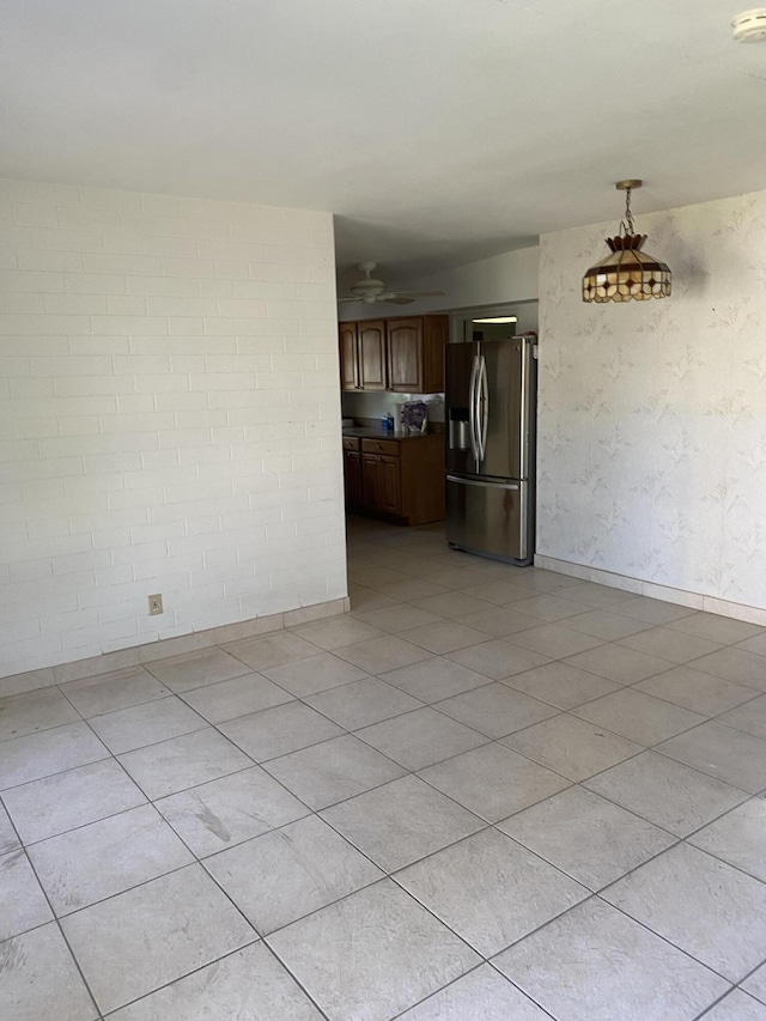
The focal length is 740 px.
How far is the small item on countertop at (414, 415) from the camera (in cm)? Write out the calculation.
Edge pixels: (414, 400), (414, 434)
Physical size ≈ 34.4 cm
Size in the image = 434 - 400 = 34 px
Distance from the camera = focal length × physical size / size in the image = 740 × 34.4 / 34 = 748.7 cm
